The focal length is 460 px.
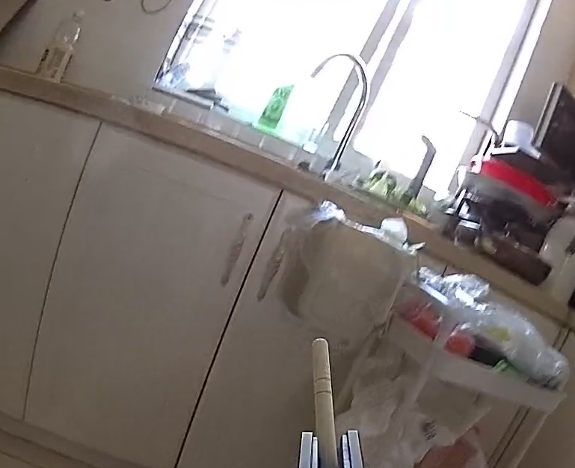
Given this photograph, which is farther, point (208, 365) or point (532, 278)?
point (532, 278)

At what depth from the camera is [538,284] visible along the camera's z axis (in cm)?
98.8

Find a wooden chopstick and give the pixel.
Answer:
(325,397)

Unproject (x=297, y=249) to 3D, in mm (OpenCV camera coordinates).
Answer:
(19, 28, 823)

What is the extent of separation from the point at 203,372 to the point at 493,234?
2.301 feet

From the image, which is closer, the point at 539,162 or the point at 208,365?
the point at 208,365

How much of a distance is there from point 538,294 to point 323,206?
1.862 ft

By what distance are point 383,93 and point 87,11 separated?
100.8 cm

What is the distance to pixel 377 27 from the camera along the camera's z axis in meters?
1.47

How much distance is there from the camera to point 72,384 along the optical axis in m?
0.86

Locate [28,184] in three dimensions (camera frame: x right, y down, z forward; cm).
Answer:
(-50.7, -12.0, 80.4)

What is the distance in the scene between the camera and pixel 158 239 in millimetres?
849

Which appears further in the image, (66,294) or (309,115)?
(309,115)

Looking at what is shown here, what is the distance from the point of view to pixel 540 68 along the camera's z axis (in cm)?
145.0

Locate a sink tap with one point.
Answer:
(364,97)

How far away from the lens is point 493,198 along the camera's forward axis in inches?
46.17

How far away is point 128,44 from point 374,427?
49.64 inches

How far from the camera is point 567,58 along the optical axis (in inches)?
57.04

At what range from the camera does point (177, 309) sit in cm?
86.7
